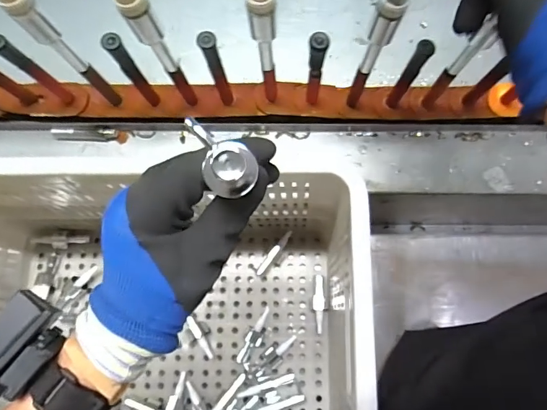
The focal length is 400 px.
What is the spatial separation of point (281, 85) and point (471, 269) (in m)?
0.456

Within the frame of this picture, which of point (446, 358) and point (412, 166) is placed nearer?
point (446, 358)

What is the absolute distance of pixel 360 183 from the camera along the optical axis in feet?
1.304

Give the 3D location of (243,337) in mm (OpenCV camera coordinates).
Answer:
(-46, 211, 645)

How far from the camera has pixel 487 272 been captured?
0.677m

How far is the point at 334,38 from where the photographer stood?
0.569 metres

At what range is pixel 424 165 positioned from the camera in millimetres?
527

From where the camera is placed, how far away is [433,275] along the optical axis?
0.685 m

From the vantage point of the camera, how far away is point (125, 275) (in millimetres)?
261

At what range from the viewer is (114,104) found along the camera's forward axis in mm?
554

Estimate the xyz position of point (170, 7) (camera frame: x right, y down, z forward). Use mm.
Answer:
(-149, -287, 600)

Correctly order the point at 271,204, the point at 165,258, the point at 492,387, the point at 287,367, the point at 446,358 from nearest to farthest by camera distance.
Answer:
the point at 165,258 → the point at 492,387 → the point at 446,358 → the point at 271,204 → the point at 287,367

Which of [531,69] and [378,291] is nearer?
[531,69]

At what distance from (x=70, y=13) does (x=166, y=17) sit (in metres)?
0.148

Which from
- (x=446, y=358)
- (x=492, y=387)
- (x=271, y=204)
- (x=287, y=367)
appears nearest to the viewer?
(x=492, y=387)

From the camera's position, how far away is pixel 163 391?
633 mm

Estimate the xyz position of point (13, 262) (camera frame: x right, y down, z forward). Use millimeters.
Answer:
(-410, 91, 676)

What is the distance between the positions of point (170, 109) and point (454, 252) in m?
0.518

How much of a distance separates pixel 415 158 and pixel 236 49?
11.56 inches

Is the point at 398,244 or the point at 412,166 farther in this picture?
the point at 398,244

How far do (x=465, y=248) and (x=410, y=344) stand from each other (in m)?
0.213

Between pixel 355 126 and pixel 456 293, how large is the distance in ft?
1.174

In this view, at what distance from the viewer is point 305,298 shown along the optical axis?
66.5 cm
